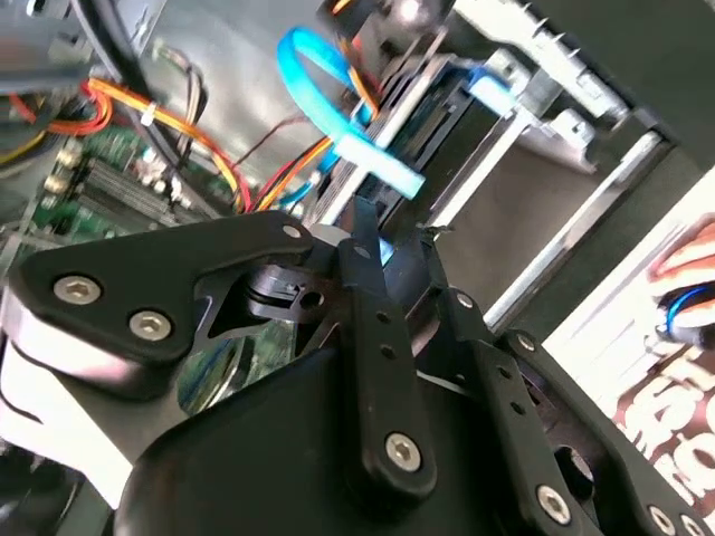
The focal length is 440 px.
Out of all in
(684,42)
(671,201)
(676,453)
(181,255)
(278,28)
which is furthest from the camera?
(676,453)

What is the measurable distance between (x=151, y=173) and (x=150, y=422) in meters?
0.259

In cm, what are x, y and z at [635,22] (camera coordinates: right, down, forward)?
(9.0, -7.8, 14.1)

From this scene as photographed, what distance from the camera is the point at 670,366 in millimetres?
549

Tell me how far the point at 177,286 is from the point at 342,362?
0.107ft

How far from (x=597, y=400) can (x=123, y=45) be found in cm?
49.0

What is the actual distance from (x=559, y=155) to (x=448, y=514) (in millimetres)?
185

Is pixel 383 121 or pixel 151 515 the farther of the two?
pixel 383 121

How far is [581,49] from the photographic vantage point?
143 millimetres

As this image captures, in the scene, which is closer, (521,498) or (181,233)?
(521,498)

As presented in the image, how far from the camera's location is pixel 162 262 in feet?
0.263

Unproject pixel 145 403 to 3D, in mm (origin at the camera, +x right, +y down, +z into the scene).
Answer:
(-33, 21, 68)

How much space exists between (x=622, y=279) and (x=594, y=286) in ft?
0.811

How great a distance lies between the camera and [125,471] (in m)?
0.061

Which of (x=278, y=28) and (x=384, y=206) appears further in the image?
(x=278, y=28)

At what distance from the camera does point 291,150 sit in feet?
1.048

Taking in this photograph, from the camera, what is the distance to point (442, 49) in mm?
177

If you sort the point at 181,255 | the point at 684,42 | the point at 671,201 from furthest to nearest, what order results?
1. the point at 671,201
2. the point at 684,42
3. the point at 181,255

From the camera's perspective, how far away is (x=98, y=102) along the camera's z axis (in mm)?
241

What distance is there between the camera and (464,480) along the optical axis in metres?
0.071

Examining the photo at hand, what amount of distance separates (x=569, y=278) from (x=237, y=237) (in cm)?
13.9

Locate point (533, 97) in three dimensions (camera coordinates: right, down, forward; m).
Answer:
(0.067, -0.063, 0.165)

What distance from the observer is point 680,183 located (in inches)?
6.46
